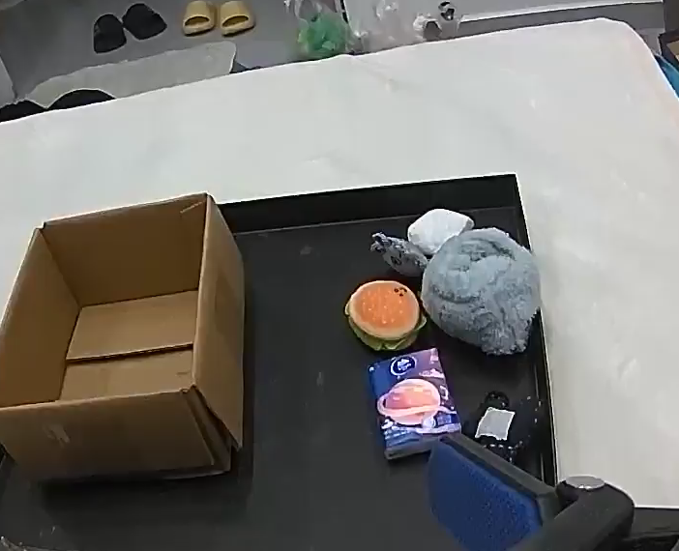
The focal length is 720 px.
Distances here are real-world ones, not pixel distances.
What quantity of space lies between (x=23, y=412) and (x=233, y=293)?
0.165 m

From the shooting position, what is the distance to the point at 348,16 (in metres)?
1.602

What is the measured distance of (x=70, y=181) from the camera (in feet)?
2.420

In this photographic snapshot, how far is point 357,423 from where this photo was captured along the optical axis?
0.446 metres

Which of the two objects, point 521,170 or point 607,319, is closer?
point 607,319

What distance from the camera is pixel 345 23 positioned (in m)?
1.582

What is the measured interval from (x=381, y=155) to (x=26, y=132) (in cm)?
48.6

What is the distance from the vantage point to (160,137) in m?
0.771

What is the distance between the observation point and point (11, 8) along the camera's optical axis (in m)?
2.702

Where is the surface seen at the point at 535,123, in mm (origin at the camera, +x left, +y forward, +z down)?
(-185, 645, -138)

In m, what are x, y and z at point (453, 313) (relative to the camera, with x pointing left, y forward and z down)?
(-0.070, 0.437, 0.023)

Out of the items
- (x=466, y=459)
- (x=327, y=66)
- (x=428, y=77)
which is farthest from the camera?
(x=327, y=66)

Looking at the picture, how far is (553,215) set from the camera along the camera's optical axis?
550 mm

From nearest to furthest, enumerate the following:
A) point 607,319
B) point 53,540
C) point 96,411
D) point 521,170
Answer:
point 96,411 < point 53,540 < point 607,319 < point 521,170

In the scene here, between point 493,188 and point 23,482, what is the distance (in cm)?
40.4

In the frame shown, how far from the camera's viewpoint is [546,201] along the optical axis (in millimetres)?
564

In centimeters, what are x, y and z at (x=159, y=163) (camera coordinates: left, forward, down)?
(18.5, 72.7, -11.7)

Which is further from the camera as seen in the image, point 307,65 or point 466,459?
point 307,65

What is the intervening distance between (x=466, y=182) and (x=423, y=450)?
0.729 feet

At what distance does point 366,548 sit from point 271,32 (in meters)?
1.738

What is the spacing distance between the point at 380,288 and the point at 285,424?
4.33 inches

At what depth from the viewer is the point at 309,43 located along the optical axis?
5.129 ft

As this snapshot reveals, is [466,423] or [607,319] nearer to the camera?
[466,423]
